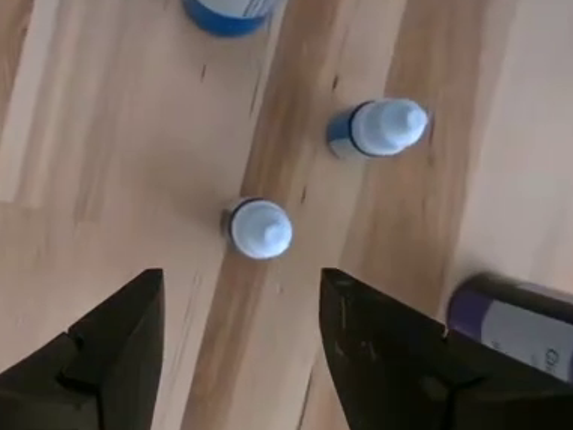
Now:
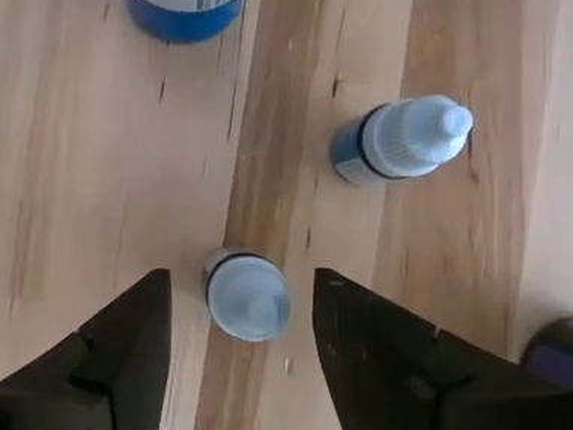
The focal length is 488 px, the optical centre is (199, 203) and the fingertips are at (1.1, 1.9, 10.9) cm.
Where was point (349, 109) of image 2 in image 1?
[344, 100]
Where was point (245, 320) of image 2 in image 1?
[257, 242]
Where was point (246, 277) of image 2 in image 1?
[262, 211]
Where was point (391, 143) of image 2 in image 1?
[372, 130]
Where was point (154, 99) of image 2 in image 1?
[197, 78]
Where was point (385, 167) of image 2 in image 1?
[366, 147]
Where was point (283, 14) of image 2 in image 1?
[301, 23]
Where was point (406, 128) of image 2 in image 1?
[383, 121]
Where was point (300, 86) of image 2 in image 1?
[308, 80]
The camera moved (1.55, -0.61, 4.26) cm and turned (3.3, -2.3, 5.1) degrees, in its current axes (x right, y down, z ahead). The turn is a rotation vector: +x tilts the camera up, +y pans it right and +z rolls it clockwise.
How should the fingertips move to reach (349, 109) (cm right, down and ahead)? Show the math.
Same point in image 1: (344, 100)
Lens distortion: small
Without the rotation = (344, 100) rotated by (-3.3, 2.3, -5.1) degrees = (355, 115)
Shift in x = 355 - 349 = 6 px, too small to triangulate
Depth by eye: about 13.9 cm
Right of the camera = (x - centre x) * depth / focal length = (349 - 199) * 13.9 / 488 = 4.3 cm
Down from the camera = (y - centre y) * depth / focal length = (109 - 203) * 13.9 / 488 = -2.7 cm
Offset = (right, down, depth) - fingertips = (4.3, -2.7, 13.9) - (1.1, 1.9, 10.9) = (3.2, -4.6, 3.0) cm
Between the fingers? no
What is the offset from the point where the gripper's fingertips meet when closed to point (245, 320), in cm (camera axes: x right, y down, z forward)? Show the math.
Same point in image 1: (257, 242)
Lens distortion: small
Without the rotation = (257, 242) rotated by (-3.3, 2.3, -5.1) degrees = (282, 264)
Shift in y = 264 - 320 = -56 px
Pixels from centre = 264 - 203 = 61 px
Depth = (focal length * move down - pixels from centre * move ahead) / shift = (488 * (-0.61) - 61 * 4.26) / (-56) = (-297.68 - 259.86) / (-56) = -557.54 / (-56) = 10.0 cm
Right of the camera = (x - centre x) * depth / focal length = (245 - 199) * 10.0 / 488 = 0.9 cm
Down from the camera = (y - centre y) * depth / focal length = (320 - 203) * 10.0 / 488 = 2.4 cm
Offset = (right, down, depth) - fingertips = (0.9, 2.4, 10.0) - (1.1, 1.9, 10.9) = (-0.2, 0.5, -0.9) cm
Between the fingers? yes
